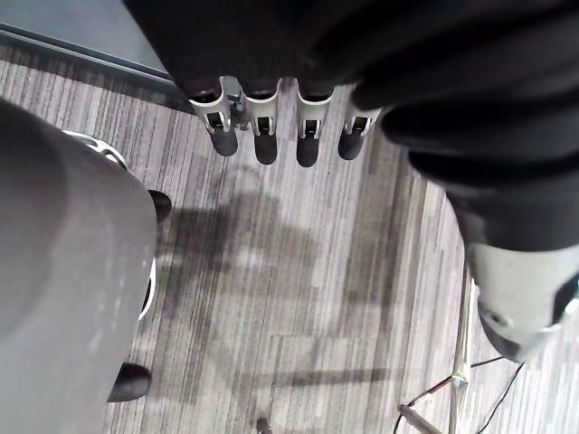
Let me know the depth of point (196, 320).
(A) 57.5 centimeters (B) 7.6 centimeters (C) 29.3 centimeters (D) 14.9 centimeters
A
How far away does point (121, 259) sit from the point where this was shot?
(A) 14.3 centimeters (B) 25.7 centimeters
A
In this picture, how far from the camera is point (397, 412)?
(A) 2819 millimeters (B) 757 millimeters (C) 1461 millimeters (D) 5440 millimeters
B
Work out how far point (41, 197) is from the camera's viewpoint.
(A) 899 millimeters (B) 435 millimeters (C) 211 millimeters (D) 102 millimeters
D
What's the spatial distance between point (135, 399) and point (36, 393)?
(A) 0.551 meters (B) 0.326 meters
A
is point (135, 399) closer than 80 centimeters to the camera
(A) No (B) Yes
B
